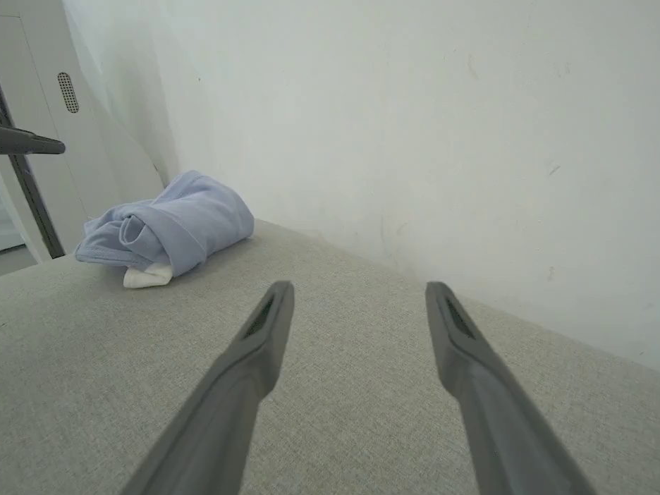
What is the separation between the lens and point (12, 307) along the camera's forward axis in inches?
13.82

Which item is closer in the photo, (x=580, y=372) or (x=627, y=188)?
(x=580, y=372)

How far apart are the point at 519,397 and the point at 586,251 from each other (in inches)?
16.24

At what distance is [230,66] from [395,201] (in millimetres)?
463

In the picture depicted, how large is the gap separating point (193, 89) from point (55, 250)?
0.54 meters

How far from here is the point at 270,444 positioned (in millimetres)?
198

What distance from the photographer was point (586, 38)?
31.5 cm

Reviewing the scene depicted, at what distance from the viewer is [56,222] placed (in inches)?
34.77

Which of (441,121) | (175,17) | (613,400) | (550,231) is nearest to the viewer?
(613,400)

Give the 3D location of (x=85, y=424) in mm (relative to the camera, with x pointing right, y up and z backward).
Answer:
(-147, -107, -217)

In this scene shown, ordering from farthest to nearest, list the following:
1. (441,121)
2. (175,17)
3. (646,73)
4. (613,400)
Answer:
(175,17) → (441,121) → (646,73) → (613,400)

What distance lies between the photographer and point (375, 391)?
231mm

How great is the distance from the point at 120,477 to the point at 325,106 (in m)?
0.55

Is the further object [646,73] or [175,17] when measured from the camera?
[175,17]

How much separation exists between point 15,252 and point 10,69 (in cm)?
90.4

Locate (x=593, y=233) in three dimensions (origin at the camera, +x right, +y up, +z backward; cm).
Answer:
(29.9, 1.6, -36.9)

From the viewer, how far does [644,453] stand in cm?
18.6

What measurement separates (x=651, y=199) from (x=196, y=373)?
446 millimetres

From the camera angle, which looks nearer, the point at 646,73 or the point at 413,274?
the point at 646,73

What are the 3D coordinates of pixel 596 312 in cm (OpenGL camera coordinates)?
(32.4, -8.0, -39.2)

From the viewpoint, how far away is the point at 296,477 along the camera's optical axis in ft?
0.59

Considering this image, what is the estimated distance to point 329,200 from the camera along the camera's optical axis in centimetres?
66.1

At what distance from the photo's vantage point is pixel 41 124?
80.0 cm
